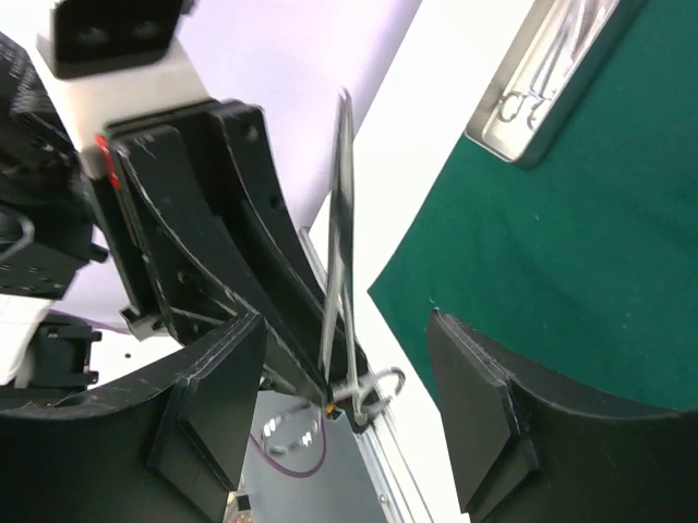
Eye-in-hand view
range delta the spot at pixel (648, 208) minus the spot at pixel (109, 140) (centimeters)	17.7
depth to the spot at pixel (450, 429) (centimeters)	12.0
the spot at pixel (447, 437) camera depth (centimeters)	12.3
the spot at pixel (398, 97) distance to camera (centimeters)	61.5
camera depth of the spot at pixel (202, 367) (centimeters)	9.2
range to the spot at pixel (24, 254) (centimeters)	23.1
